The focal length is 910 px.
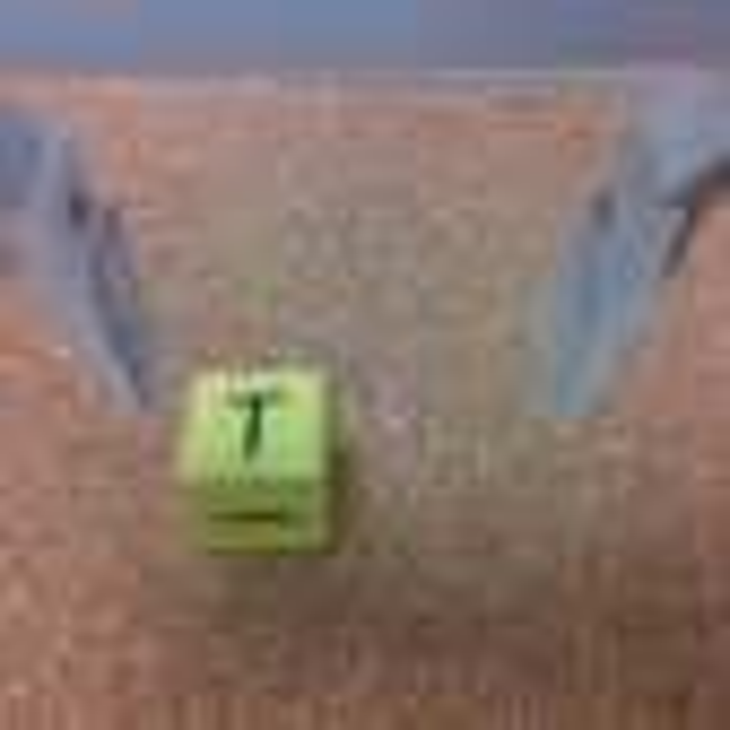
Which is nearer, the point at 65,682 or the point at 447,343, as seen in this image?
the point at 65,682

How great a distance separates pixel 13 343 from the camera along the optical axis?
295 millimetres

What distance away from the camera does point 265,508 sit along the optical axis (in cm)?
23.0

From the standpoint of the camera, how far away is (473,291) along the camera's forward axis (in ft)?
1.006

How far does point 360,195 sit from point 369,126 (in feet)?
0.144

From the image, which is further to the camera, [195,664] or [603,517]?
[603,517]

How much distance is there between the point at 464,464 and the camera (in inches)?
10.25

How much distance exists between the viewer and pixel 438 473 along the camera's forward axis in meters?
0.259

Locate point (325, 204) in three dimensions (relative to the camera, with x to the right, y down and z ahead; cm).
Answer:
(-1.8, -6.0, 33.8)

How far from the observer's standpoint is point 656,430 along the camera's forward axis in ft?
0.876

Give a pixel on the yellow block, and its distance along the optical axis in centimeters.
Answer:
(256, 447), 22.7 centimeters

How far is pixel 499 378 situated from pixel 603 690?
0.099m

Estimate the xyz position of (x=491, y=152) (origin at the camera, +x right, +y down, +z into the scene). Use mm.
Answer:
(46, -84, 357)

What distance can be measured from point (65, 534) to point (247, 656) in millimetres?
63

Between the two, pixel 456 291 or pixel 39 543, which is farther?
pixel 456 291

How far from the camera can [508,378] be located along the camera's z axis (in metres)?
0.281

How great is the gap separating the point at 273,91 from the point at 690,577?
25.8cm

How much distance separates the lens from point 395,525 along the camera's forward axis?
0.248 metres
